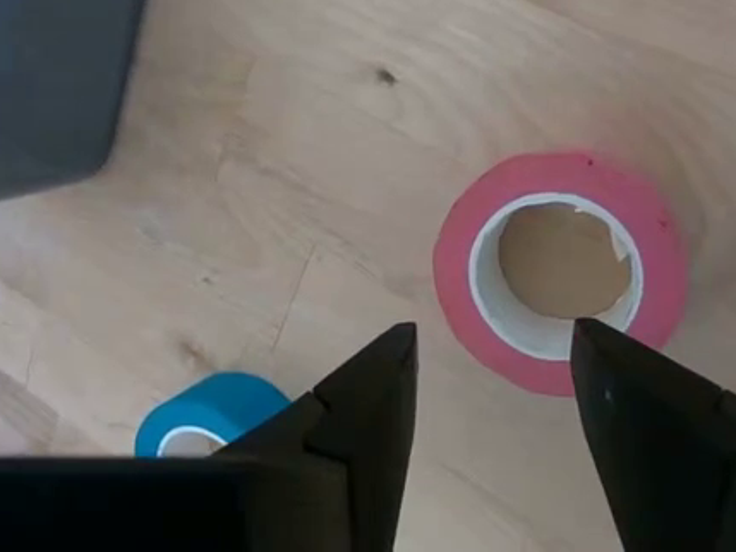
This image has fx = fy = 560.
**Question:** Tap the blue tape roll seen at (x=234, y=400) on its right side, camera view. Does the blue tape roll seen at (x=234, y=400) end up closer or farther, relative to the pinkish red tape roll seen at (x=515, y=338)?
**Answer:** Farther.

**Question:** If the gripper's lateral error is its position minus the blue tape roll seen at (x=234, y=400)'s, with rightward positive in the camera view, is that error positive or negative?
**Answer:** Positive.

